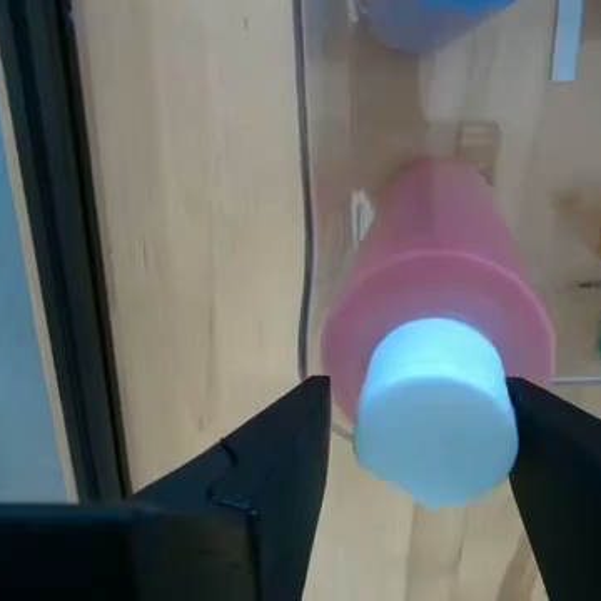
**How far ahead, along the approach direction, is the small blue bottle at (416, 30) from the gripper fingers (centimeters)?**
Roughly 14.1 cm.

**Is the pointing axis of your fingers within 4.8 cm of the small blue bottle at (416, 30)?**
no

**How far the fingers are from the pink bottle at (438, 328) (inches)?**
Approximately 0.7 in.

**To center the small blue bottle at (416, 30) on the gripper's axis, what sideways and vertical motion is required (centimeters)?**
Right 1.0 cm and up 8.5 cm.

